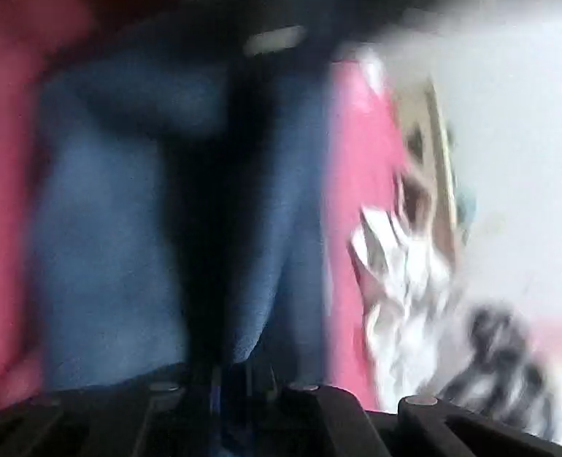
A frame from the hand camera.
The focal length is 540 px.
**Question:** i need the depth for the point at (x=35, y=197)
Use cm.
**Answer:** 12.3

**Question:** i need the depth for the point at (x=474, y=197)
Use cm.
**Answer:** 161.8

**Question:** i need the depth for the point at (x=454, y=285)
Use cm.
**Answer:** 74.3

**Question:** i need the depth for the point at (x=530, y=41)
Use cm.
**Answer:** 157.5

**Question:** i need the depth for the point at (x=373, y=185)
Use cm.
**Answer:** 58.7

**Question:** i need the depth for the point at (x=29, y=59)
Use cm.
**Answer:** 12.6

